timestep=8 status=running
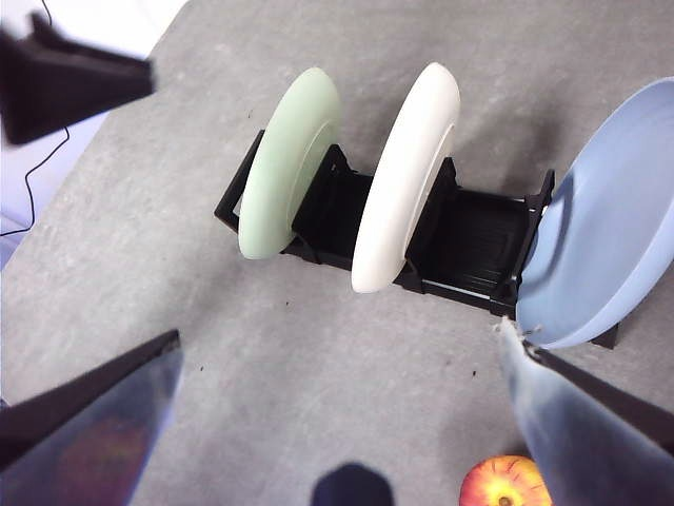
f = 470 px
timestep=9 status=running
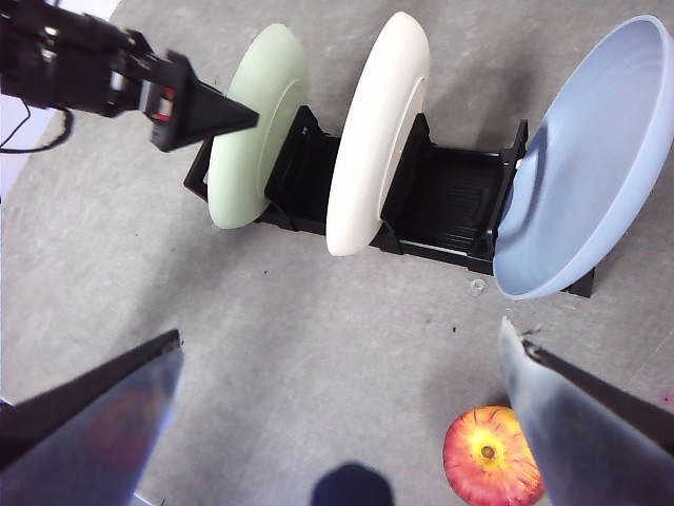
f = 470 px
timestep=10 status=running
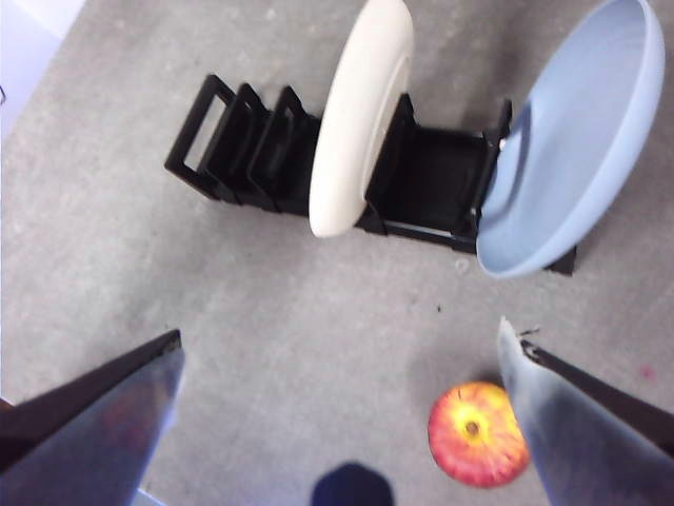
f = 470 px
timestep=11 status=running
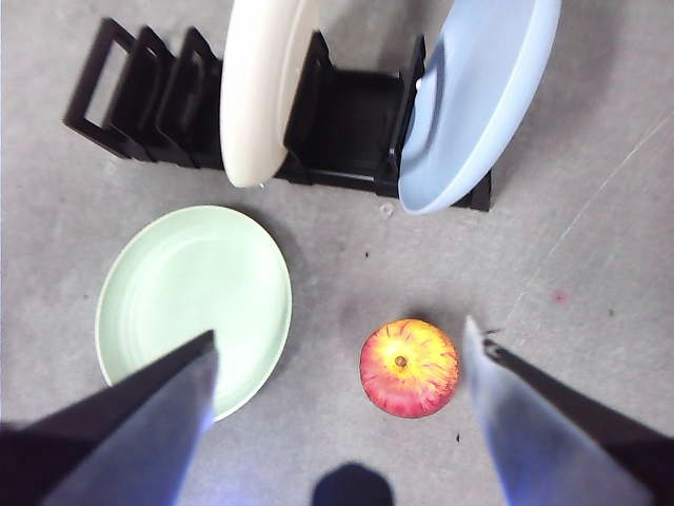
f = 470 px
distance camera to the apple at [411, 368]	0.33 metres
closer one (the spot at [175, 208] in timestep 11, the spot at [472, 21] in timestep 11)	The spot at [472, 21] in timestep 11
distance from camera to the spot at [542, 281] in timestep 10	0.40 metres
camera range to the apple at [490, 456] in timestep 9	0.32 metres
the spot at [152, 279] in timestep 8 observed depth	0.63 metres
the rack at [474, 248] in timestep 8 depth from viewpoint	0.46 metres
